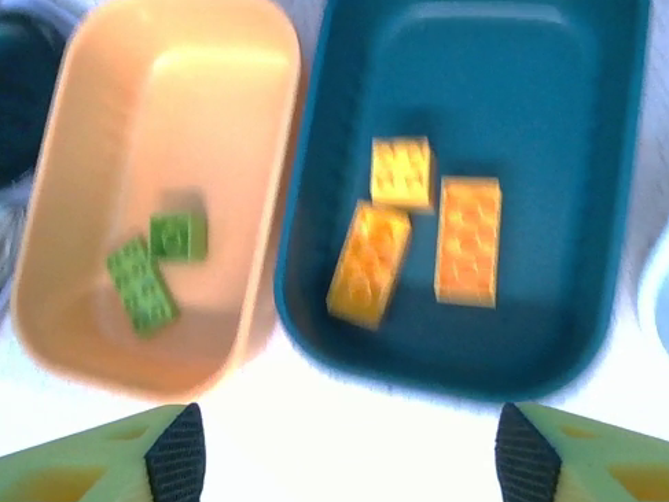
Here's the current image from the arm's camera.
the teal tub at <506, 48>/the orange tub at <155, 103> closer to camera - The teal tub.
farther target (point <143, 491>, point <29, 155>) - Point <29, 155>.
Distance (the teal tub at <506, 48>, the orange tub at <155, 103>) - 246 mm.
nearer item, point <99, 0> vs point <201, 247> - Point <201, 247>.
